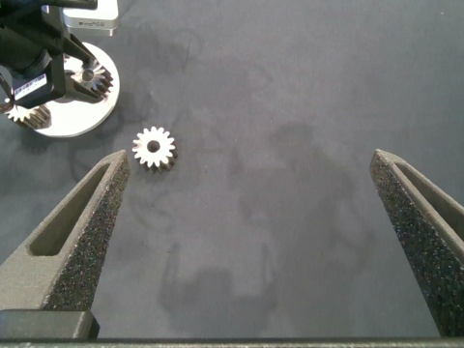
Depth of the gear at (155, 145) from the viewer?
0.387 m
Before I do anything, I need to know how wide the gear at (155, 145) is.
0.051 m
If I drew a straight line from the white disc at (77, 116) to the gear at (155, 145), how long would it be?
0.108 m
